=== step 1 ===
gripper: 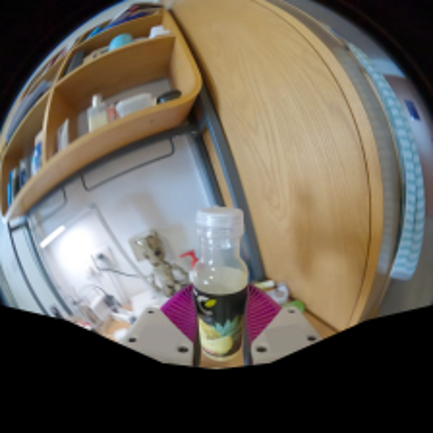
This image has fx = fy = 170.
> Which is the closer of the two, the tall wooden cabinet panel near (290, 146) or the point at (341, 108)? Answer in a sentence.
For the tall wooden cabinet panel near (290, 146) versus the point at (341, 108), closer to the camera is the point at (341, 108).
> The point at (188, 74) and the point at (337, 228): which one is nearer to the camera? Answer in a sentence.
Of the point at (188, 74) and the point at (337, 228), the camera is closer to the point at (337, 228).
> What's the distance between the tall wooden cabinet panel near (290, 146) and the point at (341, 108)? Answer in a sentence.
distance from the tall wooden cabinet panel near (290, 146) to the point at (341, 108) is roughly 4.3 inches
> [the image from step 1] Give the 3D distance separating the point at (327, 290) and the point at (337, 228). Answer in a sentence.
A string stretched from the point at (327, 290) to the point at (337, 228) would measure 5.2 inches.
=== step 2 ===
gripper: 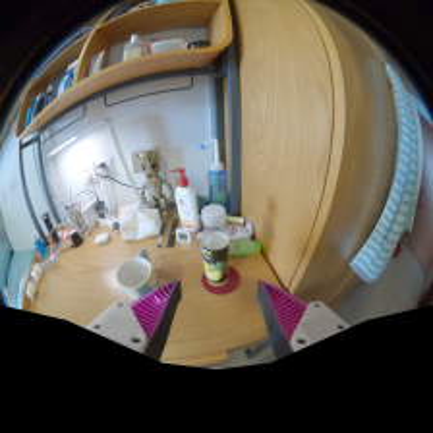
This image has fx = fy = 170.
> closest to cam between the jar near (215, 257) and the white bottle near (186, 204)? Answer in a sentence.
Of the white bottle near (186, 204) and the jar near (215, 257), the one nearer the lens is the jar.
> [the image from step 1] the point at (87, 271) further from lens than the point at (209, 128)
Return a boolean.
True
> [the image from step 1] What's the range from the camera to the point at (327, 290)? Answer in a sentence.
The camera sees the point at (327, 290) at a depth of 9.2 inches.
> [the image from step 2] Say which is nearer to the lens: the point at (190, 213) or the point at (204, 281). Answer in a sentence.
Of the point at (190, 213) and the point at (204, 281), nearest the camera position is the point at (204, 281).
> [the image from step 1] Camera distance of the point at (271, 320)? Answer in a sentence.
The camera sees the point at (271, 320) at a depth of 3.3 inches.
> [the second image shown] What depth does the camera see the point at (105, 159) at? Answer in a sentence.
The z-distance from the camera to the point at (105, 159) is 21.5 inches.
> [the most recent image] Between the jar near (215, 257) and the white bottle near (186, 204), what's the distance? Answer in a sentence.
Going straight from the jar near (215, 257) to the white bottle near (186, 204) covers 8.7 inches.
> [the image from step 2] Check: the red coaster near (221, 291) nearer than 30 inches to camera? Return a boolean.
True
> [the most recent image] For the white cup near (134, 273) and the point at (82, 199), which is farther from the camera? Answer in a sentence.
As for the white cup near (134, 273) and the point at (82, 199), the farther away is the point at (82, 199).
